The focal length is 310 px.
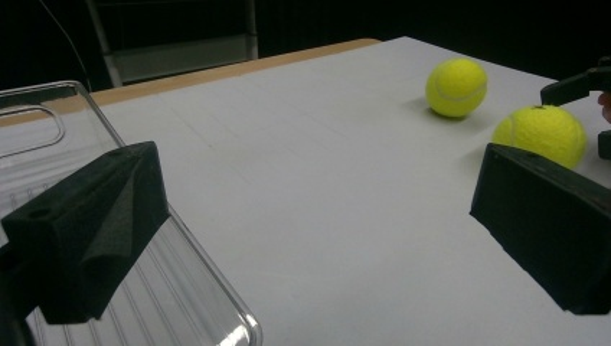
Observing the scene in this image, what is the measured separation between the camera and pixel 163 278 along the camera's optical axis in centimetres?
18.8

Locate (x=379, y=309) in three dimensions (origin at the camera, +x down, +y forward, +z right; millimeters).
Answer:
(78, 180, 43)

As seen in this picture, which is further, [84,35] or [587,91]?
[84,35]

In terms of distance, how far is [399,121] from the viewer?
1.202 feet

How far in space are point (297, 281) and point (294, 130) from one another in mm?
185

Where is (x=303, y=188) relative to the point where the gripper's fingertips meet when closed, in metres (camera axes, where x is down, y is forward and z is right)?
(0.017, 0.155, -0.007)

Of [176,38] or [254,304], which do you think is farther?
[176,38]

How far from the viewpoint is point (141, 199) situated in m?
0.07

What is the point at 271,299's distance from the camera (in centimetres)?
18.2

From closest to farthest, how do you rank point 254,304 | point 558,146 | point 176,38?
point 254,304
point 558,146
point 176,38

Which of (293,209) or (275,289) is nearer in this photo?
(275,289)

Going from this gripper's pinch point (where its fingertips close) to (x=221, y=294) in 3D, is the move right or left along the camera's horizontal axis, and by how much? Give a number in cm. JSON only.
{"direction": "left", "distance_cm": 3.4}

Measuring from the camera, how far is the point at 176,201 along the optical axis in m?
0.24

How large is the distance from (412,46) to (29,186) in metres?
0.63

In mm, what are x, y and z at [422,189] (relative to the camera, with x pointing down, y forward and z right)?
(14, 269, 101)

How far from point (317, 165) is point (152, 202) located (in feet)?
0.72

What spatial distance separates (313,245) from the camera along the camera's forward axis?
8.44 inches

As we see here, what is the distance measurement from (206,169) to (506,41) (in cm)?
79.1

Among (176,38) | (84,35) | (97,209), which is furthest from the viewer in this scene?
(176,38)

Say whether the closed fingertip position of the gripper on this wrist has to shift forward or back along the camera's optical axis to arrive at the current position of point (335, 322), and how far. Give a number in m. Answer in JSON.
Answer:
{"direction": "forward", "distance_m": 0.065}

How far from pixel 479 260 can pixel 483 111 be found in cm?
25.7

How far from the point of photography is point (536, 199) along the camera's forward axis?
0.07 meters

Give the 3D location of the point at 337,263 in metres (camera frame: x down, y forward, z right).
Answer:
(0.059, 0.204, 0.021)

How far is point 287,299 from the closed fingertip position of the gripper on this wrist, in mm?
109

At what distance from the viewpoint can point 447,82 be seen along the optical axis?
0.34 metres

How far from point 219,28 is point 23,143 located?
1.48 meters

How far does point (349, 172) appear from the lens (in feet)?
0.93
